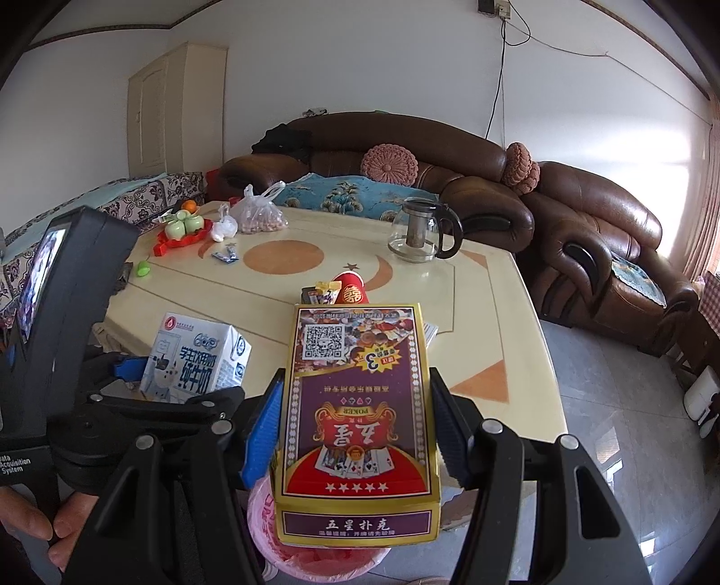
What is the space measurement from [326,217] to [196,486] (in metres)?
0.961

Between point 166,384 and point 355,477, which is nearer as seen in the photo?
point 355,477

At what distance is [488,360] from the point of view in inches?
16.95

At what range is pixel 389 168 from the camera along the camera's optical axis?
1577 millimetres

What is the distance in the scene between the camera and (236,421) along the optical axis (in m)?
0.078

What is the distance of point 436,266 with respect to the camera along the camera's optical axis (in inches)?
27.42

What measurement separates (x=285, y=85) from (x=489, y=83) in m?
1.703

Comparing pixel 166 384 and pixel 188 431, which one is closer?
pixel 188 431

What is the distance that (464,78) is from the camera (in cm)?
142.4

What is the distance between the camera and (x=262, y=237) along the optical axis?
2.527ft

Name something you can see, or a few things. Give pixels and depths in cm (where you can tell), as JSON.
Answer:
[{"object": "cream table", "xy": [518, 315], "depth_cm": 54.4}, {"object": "purple-and-gold playing-card box", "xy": [358, 419], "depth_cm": 9.7}, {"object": "pink-lined bin", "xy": [315, 558]}]

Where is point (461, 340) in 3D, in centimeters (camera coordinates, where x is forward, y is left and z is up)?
(46.9, -18.9, -6.6)

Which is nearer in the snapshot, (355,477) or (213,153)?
(355,477)

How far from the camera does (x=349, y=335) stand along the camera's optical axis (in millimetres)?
118

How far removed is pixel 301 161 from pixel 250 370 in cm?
177.5

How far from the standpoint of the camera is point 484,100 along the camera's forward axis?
1466 mm

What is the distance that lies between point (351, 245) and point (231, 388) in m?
0.635

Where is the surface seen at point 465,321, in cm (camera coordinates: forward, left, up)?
(51.2, -21.3, -3.6)
